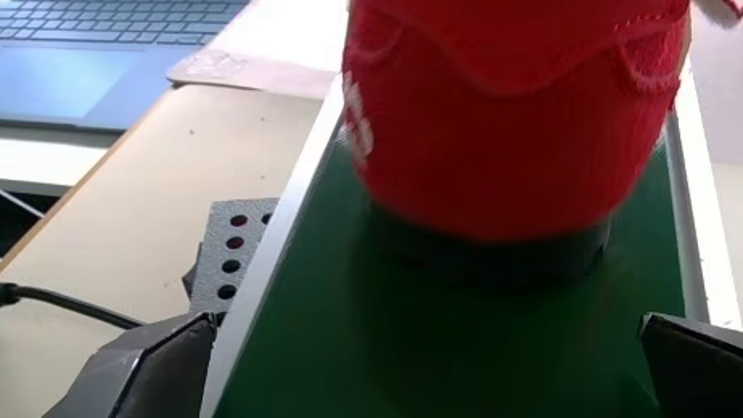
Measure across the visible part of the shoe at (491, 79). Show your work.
Physical size ≈ 5.8 cm
Edges: (344, 79), (679, 79)
Size in the image = 679 − 344 = 335 px
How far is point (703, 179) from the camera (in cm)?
14.5
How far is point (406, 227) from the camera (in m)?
0.12
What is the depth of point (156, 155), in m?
0.29
